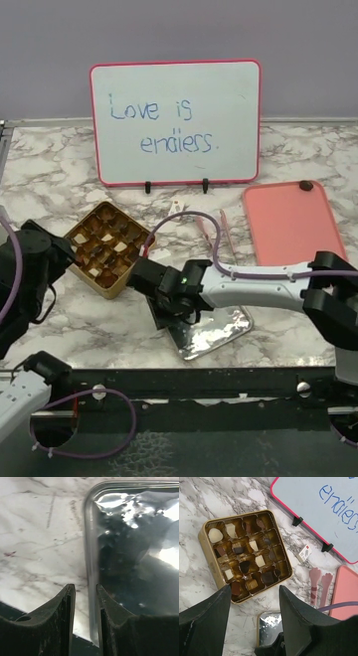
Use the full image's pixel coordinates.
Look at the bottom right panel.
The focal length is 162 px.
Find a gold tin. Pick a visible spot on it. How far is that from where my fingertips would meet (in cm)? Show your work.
Where the fingertips would meet: pixel (254, 588), depth ≈ 14.9 cm
Gold tin: pixel (203, 542), depth ≈ 34.2 cm
Forward = object depth − fingertip depth = 34.2 − 14.9 = 19.3 cm
Right of the fingertips ≈ -11.8 cm
Down from the fingertips ≈ -7.4 cm
Straight-line distance = √(forward² + right² + down²) = √(19.3² + (-11.8)² + (-7.4)²) = 23.8 cm
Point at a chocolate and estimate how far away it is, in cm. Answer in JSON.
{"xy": [215, 535], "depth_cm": 34.5}
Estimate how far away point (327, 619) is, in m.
0.073
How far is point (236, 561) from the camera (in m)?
0.363
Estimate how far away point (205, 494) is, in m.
0.379
